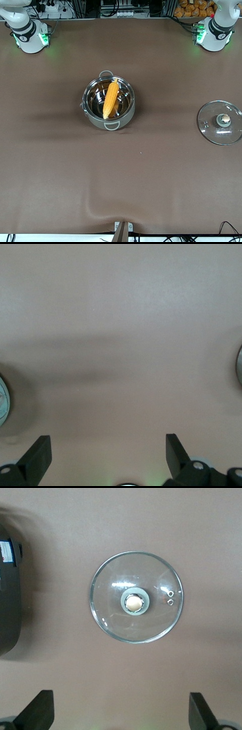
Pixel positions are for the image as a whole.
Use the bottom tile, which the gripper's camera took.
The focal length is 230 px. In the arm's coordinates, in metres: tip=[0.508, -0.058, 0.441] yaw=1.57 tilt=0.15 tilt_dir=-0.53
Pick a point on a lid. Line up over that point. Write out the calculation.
Lid: pixel (135, 597)
Spot straight below the gripper: (144, 607)
Error right in the image ≈ -0.020 m
Error up in the image ≈ 0.026 m
Image right, in the arm's axes = (cos(yaw), sin(yaw)) = (cos(1.57), sin(1.57)) = (0.001, 1.000)
Image up, in the arm's axes = (-sin(yaw), cos(yaw)) = (-1.000, 0.001)
Move = error right × image right + error up × image up = -0.020 × (0.001, 1.000) + 0.026 × (-1.000, 0.001) = (-0.026, -0.020) m
Target = tip + move = (0.508, -0.058) + (-0.026, -0.020) = (0.482, -0.078) m
Distance to move = √((-0.026)² + (-0.020)²) = 0.033 m
Lined up before the move (within 0.02 m)? 0.033 ≥ 0.02, so no
